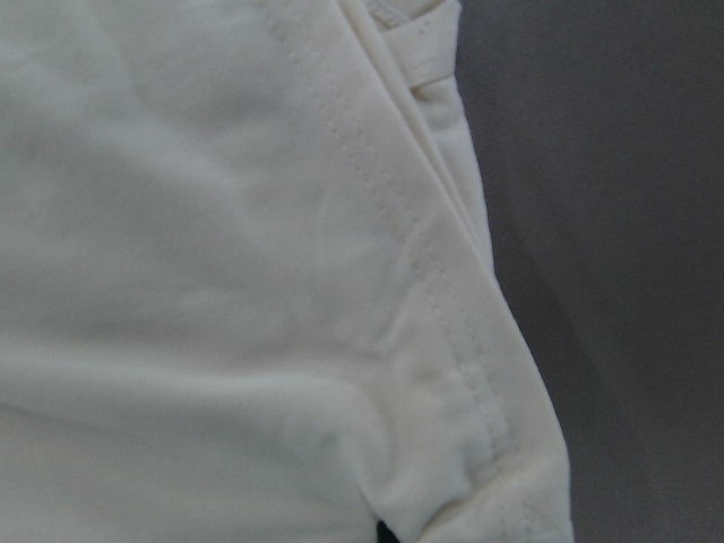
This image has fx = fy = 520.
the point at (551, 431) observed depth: 14.9 centimeters
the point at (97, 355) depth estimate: 15.9 centimeters
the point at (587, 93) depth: 16.0 centimeters
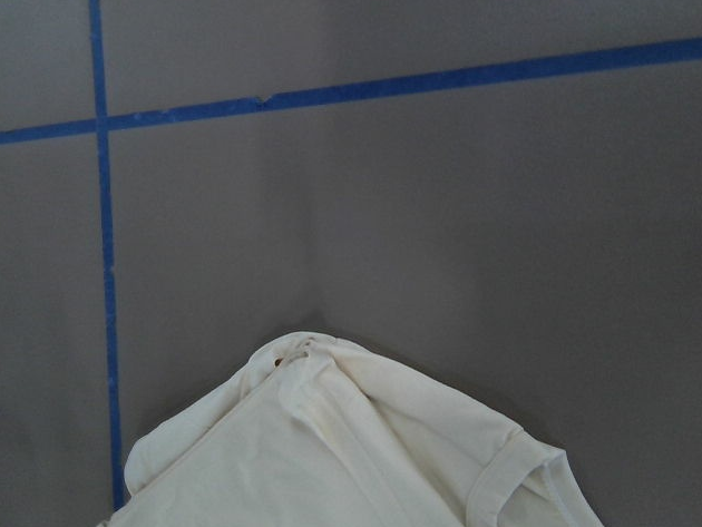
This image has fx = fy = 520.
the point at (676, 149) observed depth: 24.8 centimeters
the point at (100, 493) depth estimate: 38.8 centimeters
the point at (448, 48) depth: 28.1 centimeters
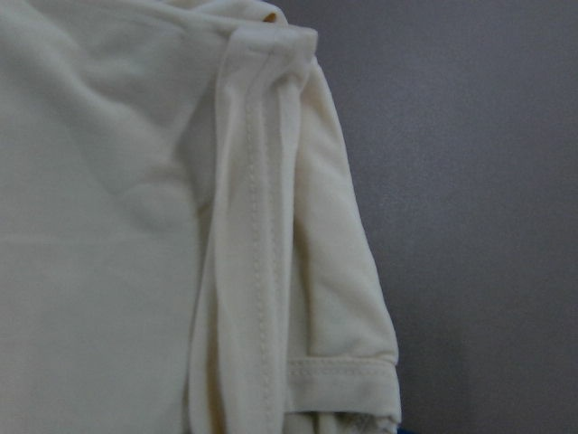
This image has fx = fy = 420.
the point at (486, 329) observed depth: 16.9 centimeters
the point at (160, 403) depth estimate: 14.4 centimeters
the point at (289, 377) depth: 14.8 centimeters
